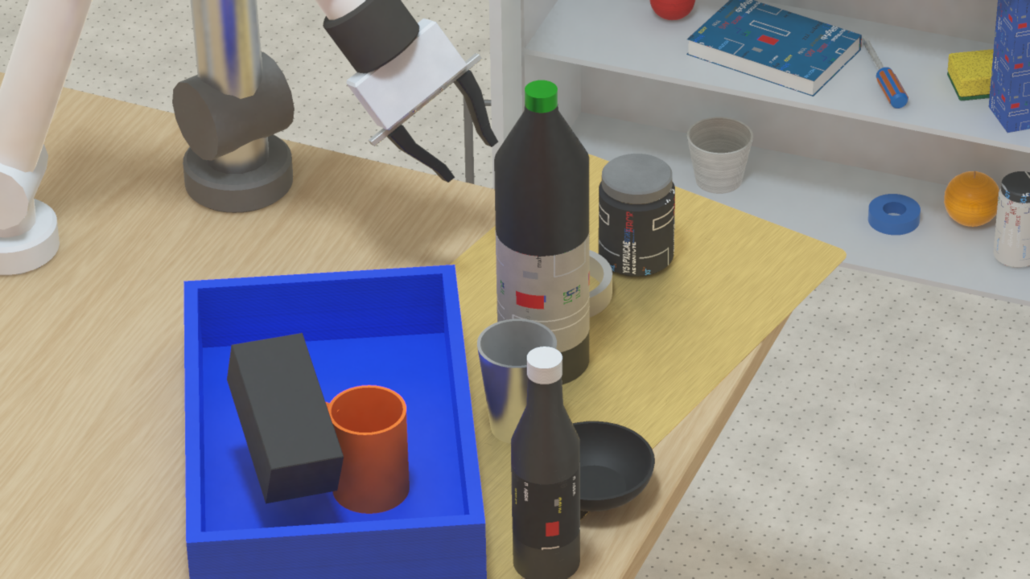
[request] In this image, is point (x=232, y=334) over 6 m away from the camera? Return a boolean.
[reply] False
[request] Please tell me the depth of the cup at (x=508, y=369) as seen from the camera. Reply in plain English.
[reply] Close to 3.06 m.
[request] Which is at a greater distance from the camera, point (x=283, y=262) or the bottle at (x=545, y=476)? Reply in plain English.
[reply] That's point (x=283, y=262).
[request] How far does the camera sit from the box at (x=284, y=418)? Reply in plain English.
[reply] About 2.97 m.
